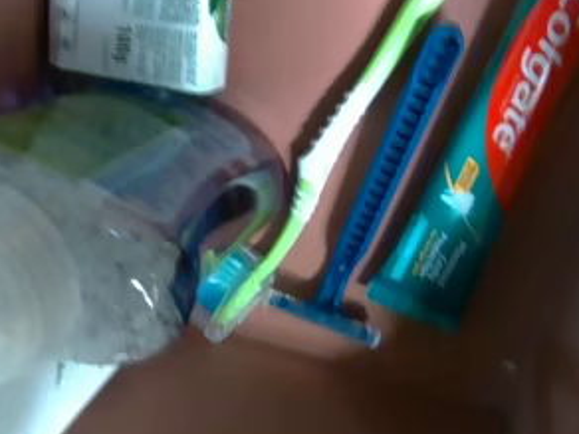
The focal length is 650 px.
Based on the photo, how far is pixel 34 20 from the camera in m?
0.21

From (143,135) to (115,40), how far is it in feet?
0.13

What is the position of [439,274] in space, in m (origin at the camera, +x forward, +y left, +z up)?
(0.218, -0.050, -0.020)

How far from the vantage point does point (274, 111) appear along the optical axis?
224 mm

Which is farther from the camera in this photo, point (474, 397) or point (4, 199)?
point (474, 397)

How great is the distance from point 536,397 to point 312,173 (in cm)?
10.9

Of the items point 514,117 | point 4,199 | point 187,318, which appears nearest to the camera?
point 4,199

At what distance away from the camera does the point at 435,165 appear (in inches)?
8.28

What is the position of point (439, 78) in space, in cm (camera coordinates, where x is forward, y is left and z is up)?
(19.9, -4.5, 4.2)

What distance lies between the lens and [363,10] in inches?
8.07

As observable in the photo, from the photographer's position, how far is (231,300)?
244 mm

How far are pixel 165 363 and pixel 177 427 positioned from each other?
3.5 centimetres

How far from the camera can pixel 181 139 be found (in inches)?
7.22

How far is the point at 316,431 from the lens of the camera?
21.8 cm

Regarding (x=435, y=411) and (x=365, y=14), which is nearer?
(x=365, y=14)

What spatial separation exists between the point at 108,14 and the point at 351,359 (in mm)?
151

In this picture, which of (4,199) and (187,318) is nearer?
(4,199)

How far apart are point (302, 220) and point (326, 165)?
2.2 cm

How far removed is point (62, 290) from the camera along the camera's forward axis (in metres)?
0.13

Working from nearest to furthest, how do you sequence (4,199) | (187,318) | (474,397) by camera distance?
(4,199), (187,318), (474,397)

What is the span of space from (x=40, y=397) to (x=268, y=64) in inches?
4.99

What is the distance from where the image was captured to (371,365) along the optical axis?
24.8 centimetres

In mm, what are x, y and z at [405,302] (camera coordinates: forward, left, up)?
(227, -41, -30)
